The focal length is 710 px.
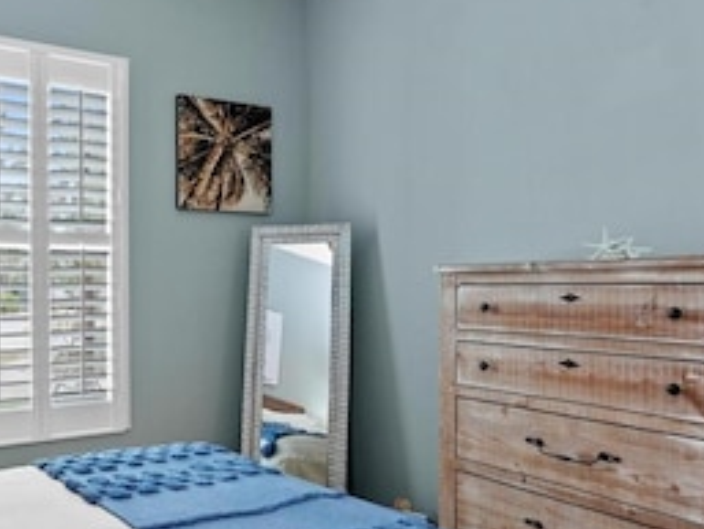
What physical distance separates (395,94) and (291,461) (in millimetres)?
1782

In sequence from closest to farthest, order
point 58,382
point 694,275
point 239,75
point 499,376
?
1. point 694,275
2. point 499,376
3. point 58,382
4. point 239,75

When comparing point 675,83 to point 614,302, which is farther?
point 675,83

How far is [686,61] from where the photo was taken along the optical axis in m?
2.57

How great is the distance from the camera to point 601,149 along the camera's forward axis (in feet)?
9.09

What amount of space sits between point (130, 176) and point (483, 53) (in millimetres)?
1569

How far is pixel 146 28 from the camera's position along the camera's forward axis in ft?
10.6

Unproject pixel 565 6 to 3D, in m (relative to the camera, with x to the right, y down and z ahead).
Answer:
(0.70, -0.92, 2.87)

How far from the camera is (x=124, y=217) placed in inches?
122

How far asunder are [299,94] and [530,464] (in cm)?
231

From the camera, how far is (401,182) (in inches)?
135

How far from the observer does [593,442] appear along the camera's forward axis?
2.21 m

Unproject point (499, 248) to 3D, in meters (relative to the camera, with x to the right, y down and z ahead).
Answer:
(0.52, -0.06, 3.04)

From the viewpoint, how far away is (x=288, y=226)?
3670 millimetres

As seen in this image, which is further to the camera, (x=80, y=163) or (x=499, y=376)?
(x=80, y=163)

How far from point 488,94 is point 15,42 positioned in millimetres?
1959

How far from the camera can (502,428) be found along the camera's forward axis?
242 centimetres

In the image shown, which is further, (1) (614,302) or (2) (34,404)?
(2) (34,404)

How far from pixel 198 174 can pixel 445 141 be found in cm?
112

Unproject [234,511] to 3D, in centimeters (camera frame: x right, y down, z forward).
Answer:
(-29, 60, 169)

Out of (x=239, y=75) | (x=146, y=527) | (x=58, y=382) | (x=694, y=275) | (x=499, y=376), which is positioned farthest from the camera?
(x=239, y=75)

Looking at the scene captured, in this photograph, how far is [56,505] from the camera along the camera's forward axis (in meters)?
1.64

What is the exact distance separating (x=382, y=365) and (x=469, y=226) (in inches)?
30.9
